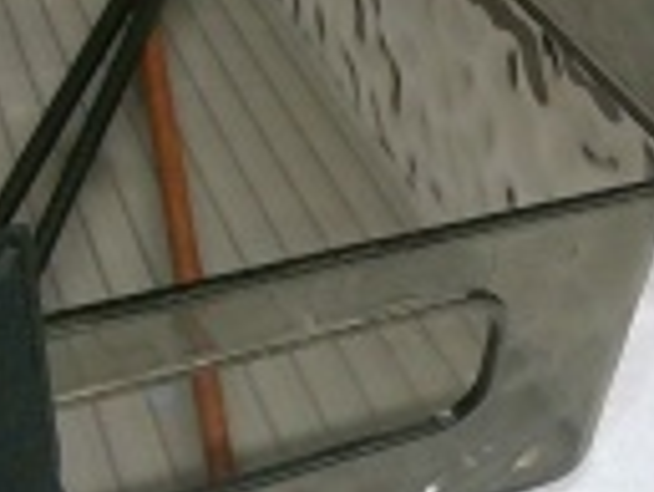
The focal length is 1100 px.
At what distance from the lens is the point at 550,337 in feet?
0.603

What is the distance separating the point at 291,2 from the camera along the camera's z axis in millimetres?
340

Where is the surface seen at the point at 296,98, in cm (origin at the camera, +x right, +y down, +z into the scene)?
(-0.7, -4.1, 31.2)

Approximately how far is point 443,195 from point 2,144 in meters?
0.113

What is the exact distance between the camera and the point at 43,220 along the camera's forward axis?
25.8 cm

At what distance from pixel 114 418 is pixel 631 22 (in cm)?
17.6

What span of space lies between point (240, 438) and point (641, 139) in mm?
98

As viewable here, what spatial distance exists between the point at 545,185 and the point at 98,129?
117 mm

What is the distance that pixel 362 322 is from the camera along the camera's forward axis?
162 mm

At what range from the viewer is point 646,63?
0.295 metres

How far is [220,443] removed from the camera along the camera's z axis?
21.2cm

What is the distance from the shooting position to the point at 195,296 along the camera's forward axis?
145 millimetres

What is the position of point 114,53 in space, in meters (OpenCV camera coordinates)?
(-0.058, -0.054, 0.315)

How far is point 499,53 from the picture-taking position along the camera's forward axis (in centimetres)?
22.7

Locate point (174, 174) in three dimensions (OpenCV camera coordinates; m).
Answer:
(-0.036, -0.017, 0.276)

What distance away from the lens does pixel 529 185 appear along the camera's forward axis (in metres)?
0.225

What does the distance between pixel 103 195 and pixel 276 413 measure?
80mm
